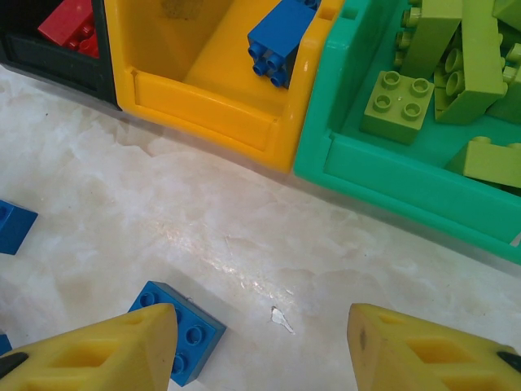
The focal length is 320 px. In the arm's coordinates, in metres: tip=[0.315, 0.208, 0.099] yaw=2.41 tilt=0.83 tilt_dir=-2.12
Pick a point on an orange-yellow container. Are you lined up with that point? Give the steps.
Orange-yellow container: at (212, 107)
Where the gripper would land, going straight down: (292, 319)
Error right in the picture ≈ -0.035 m
Error up in the picture ≈ 0.110 m
Picture right, in the arm's axes = (cos(yaw), sin(yaw)) = (cos(2.41), sin(2.41)) = (-0.744, 0.668)
Picture up, in the arm's axes = (-sin(yaw), cos(yaw)) = (-0.668, -0.744)
Move = error right * picture right + error up * picture up = -0.035 * (-0.744, 0.668) + 0.110 * (-0.668, -0.744) = (-0.047, -0.105) m
Goal = tip + move = (0.315, 0.208) + (-0.047, -0.105) = (0.268, 0.103) m
Distance to move = sqrt((-0.047)^2 + (-0.105)^2) = 0.115 m
Lined up (within 0.02 m)? 0.115 >= 0.02, so no
